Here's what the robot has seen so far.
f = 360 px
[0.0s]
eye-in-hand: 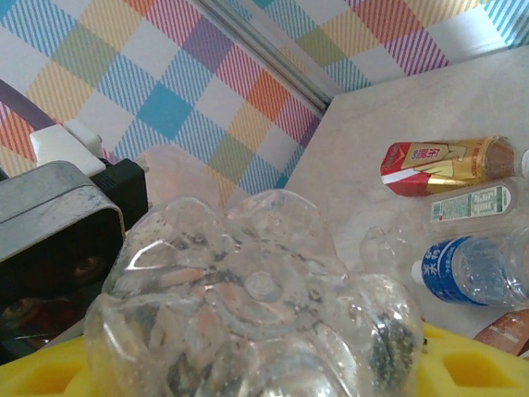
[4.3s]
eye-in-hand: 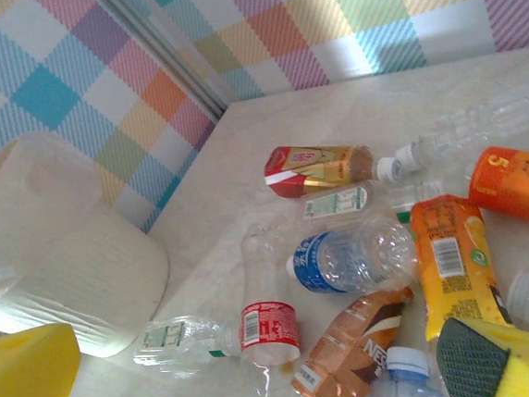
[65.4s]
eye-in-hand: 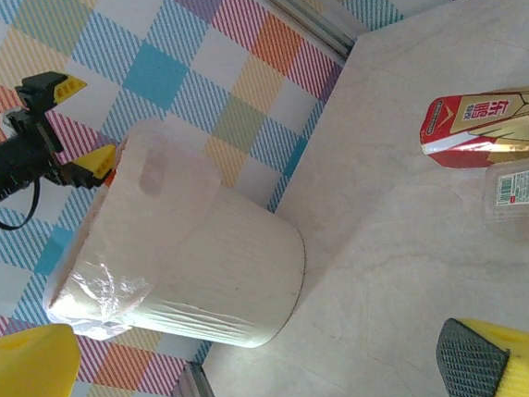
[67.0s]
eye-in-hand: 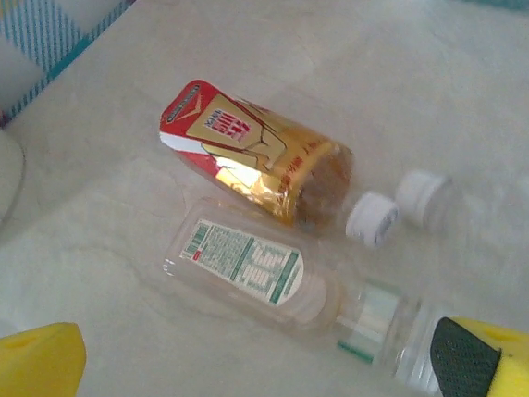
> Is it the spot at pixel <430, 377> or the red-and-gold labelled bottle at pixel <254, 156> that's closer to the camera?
The spot at pixel <430, 377>.
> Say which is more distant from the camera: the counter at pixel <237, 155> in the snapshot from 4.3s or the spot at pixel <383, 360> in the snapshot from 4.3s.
The counter at pixel <237, 155> in the snapshot from 4.3s.
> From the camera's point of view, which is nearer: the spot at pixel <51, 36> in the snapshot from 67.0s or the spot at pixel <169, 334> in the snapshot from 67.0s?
The spot at pixel <169, 334> in the snapshot from 67.0s.
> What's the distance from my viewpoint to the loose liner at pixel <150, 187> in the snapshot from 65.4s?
41.9 cm.
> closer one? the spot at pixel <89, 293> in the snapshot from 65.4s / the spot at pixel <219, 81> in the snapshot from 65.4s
The spot at pixel <89, 293> in the snapshot from 65.4s.
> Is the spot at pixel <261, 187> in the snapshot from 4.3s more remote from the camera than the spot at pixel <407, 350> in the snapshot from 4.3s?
Yes.
